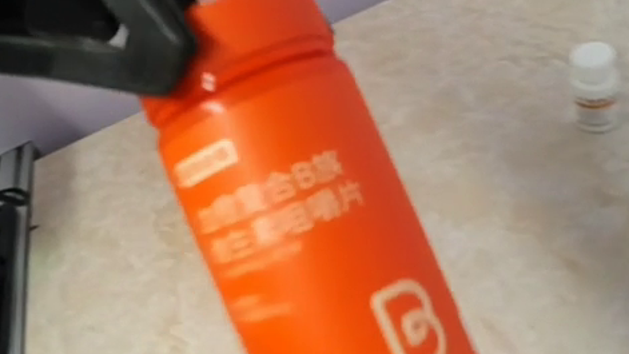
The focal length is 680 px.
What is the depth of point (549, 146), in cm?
46.3
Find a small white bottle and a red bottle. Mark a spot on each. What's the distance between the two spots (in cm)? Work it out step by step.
Small white bottle: at (594, 78), depth ≈ 43.1 cm
Red bottle: at (310, 235), depth ≈ 14.0 cm
Offset in the image plane ≈ 21.8 cm
Depth offset = 43.1 − 14.0 = 29.1 cm
Distance = √(offset in the image plane² + depth offset²) = √(21.8² + 29.1²) = 36.4 cm
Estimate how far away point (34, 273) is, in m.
0.55
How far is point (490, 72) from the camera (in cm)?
55.8
